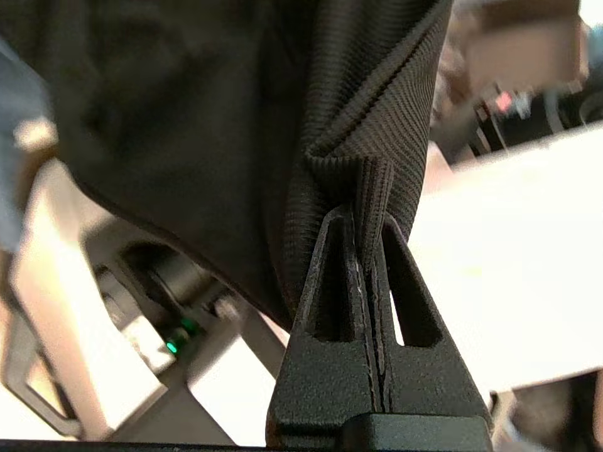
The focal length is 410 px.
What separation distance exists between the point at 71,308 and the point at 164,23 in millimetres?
420

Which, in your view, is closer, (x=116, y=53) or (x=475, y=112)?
(x=116, y=53)

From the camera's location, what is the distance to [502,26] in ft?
3.942

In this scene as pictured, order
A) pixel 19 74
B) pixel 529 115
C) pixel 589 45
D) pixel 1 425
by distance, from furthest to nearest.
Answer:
pixel 589 45 > pixel 1 425 > pixel 529 115 > pixel 19 74

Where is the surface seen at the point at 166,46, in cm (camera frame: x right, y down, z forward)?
(-8.0, -10.7, 24.7)

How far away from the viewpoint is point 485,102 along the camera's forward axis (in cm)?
52.6

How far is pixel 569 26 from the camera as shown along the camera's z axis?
104.9cm

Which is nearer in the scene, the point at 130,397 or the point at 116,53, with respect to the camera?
the point at 116,53

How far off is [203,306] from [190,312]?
24 mm

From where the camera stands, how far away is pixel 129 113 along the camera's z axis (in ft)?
0.794

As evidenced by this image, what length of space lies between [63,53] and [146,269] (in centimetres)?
48.2

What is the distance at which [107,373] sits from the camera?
57.7 centimetres

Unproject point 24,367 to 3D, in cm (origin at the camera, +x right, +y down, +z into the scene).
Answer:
(-35.3, 18.1, 53.5)

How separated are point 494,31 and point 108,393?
1355mm

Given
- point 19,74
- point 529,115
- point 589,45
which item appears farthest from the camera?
point 589,45

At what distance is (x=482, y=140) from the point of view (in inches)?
20.60

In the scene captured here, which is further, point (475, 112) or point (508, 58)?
point (508, 58)

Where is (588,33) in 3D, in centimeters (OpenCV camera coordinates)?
(72.6, -48.8, 100.5)

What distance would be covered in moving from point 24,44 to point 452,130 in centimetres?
43.3

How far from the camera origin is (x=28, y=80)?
0.230 m

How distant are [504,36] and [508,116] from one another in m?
0.890

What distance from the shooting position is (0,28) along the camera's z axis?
20.4cm

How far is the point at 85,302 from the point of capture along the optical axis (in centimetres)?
54.2
